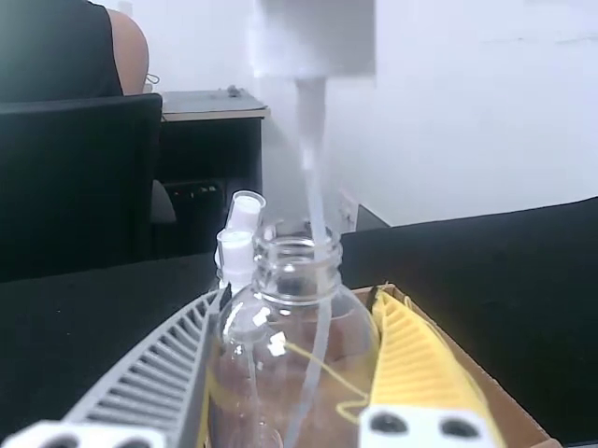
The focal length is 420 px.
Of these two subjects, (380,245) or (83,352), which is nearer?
(83,352)

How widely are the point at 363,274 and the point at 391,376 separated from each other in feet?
1.137

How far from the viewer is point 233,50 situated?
67.27 inches

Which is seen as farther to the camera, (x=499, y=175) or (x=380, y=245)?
(x=499, y=175)

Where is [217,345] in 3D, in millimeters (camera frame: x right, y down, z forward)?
(-19, 34, 112)

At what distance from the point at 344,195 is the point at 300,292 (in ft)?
4.439

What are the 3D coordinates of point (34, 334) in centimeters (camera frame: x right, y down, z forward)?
(-20.8, 9.5, 34.9)

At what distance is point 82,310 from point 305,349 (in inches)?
13.19

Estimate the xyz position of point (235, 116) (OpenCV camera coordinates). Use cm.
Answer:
(-17.9, -34.8, 144.8)

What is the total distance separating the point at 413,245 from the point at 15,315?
40.9cm

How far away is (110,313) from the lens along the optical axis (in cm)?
37.6

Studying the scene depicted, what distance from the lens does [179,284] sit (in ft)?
1.382

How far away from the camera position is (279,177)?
5.527 ft

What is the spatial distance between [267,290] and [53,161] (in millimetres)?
557

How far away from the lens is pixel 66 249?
0.639m

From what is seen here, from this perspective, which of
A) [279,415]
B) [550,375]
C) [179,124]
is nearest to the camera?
[279,415]

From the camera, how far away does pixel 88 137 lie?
570mm

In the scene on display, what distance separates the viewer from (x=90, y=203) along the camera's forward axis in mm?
619

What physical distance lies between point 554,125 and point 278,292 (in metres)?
0.672

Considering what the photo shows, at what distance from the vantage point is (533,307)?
390 millimetres

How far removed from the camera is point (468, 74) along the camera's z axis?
775 mm

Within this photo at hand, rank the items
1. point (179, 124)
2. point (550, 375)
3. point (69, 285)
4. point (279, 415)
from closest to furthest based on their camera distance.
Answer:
point (279, 415) → point (550, 375) → point (69, 285) → point (179, 124)
